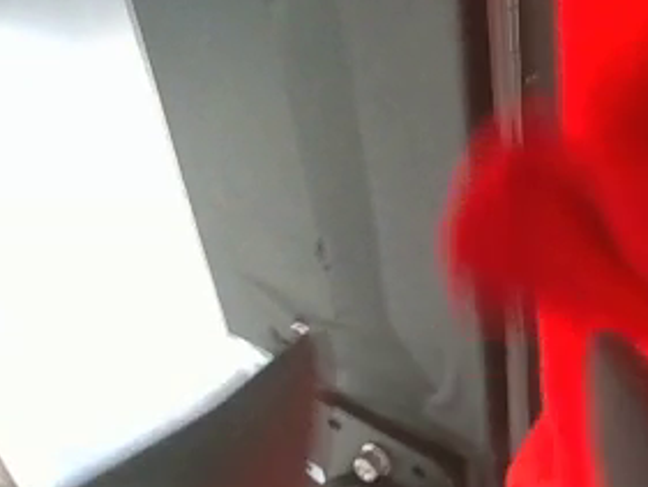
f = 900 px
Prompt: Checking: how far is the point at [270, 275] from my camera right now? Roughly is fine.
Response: The estimated depth of the point at [270, 275] from the camera is 33 cm.

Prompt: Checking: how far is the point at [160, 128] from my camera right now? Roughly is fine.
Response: The estimated depth of the point at [160, 128] from the camera is 34 cm.

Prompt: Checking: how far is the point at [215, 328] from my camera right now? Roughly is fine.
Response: The estimated depth of the point at [215, 328] from the camera is 39 cm.

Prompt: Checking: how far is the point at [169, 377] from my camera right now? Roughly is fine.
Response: The estimated depth of the point at [169, 377] from the camera is 45 cm.

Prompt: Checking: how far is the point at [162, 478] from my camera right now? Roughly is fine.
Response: The estimated depth of the point at [162, 478] from the camera is 10 cm.

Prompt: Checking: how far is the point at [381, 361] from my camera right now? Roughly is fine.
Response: The estimated depth of the point at [381, 361] from the camera is 30 cm.

